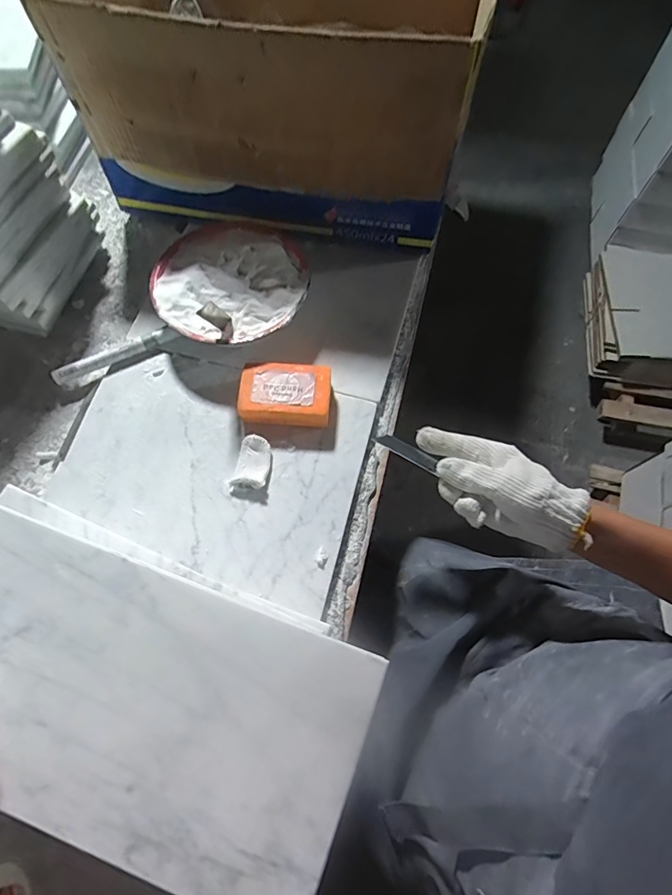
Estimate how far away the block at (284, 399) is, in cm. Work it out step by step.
Opposite edges: (237, 395), (332, 395)
True size ~ 9.9 cm
Size in pixels = 332 - 237 = 95 px
Focal length ~ 430 px
Distance = focal length * true size / size in pixels = 430 * 9.9 / 95 = 44.8 cm
